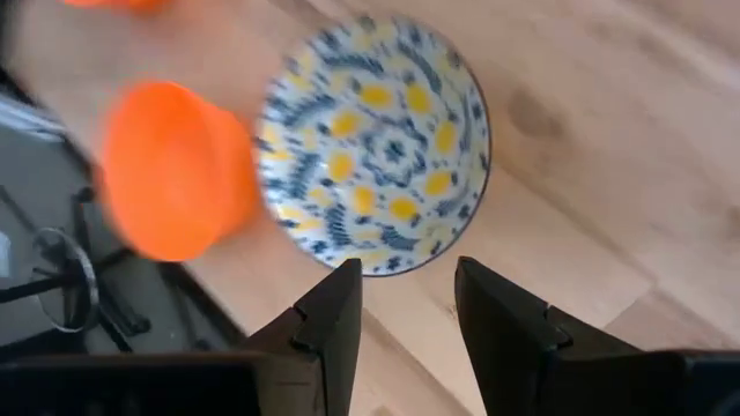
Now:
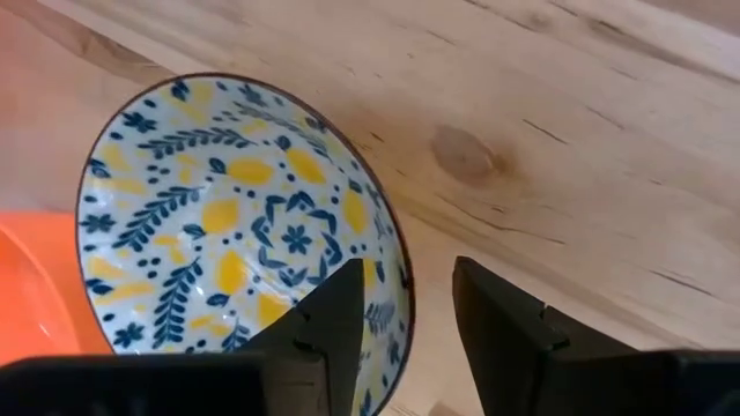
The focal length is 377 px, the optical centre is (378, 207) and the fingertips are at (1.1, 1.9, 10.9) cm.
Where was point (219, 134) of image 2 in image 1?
[369, 64]
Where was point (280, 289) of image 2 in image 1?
[372, 185]
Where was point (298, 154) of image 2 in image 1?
[416, 89]
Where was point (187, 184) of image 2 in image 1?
[333, 95]
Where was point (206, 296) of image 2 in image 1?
[322, 177]
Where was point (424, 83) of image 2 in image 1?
[514, 60]
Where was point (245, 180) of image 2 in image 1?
[370, 102]
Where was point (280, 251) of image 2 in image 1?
[379, 159]
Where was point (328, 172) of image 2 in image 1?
[434, 106]
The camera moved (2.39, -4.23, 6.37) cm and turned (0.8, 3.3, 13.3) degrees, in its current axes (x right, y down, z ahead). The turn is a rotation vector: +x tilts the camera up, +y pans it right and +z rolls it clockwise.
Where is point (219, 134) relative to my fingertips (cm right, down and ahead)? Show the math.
Match in image 1: (369, 64)
Lens distortion: small
With the camera's turn undone = (369, 64) rotated by (-0.8, -3.3, -13.3) degrees = (315, 78)
Shift in x = 315 − 219 = 96 px
Pixels from centre = 315 − 378 = -63 px
Depth = (focal length × move right − pixels from centre × move ahead) / shift = (377 × 2.39 − (-63) × 6.37) / 96 = (901.03 − (-401.31)) / 96 = 1302.34 / 96 = 13.6 cm
Right of the camera = (x − centre x) × depth / focal length = (219 − 378) × 13.6 / 377 = -5.7 cm
Down from the camera = (y − centre y) × depth / focal length = (134 − 207) × 13.6 / 377 = -2.6 cm
From the fingertips = (right, down, depth) − fingertips = (-5.7, -2.6, 13.6) − (1.1, 1.9, 10.9) = (-6.8, -4.5, 2.7) cm
Between the fingers? no
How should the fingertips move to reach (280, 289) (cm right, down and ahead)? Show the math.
Match in image 1: (372, 185)
Lens distortion: small
With the camera's turn undone = (372, 185) rotated by (-0.8, -3.3, -13.3) degrees = (346, 195)
Shift in y = 195 − 289 = -94 px
Pixels from centre = 195 − 207 = -12 px
Depth = (focal length × move down − pixels from centre × move ahead) / shift = (377 × (-4.23) − (-12) × 6.37) / (-94) = (-1594.71 − (-76.44)) / (-94) = -1518.27 / (-94) = 16.2 cm
Right of the camera = (x − centre x) × depth / focal length = (280 − 378) × 16.2 / 377 = -4.2 cm
Down from the camera = (y − centre y) × depth / focal length = (289 − 207) × 16.2 / 377 = 3.5 cm
From the fingertips = (right, down, depth) − fingertips = (-4.2, 3.5, 16.2) − (1.1, 1.9, 10.9) = (-5.3, 1.6, 5.3) cm
Between the fingers? no
